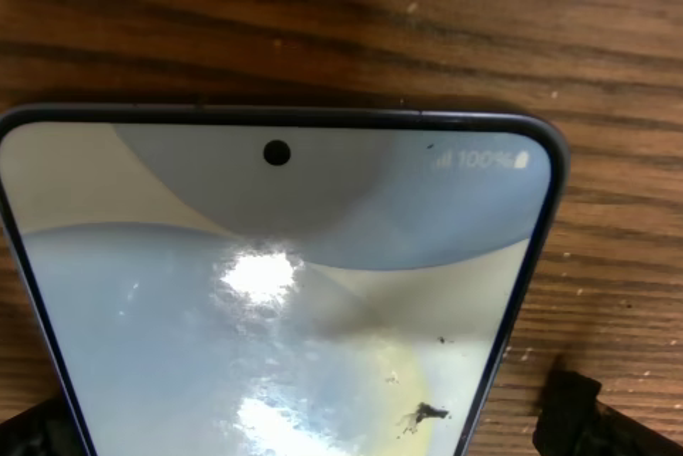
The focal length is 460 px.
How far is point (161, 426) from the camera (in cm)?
8.9
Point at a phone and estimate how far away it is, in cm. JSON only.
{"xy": [277, 254], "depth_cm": 6.9}
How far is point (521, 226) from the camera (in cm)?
6.9
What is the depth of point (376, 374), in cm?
8.2
